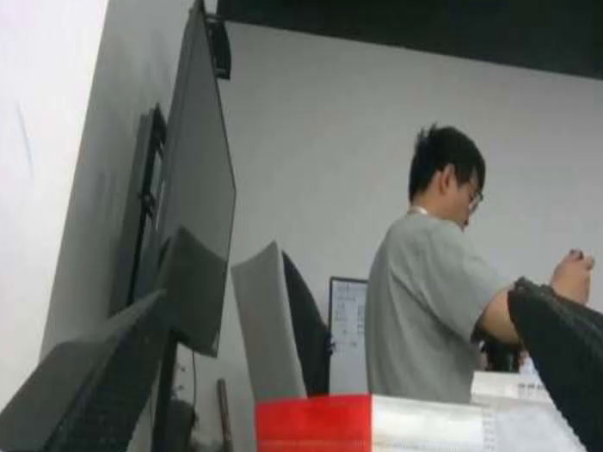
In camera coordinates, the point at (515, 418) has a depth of 1.0 ft.
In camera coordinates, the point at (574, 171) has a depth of 10.4 ft.
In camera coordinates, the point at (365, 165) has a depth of 10.6 ft.
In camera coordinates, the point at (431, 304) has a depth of 3.4 ft.
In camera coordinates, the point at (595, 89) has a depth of 10.9 ft.
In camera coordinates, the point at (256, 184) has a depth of 10.5 ft.
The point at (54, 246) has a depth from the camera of 2.9 ft.
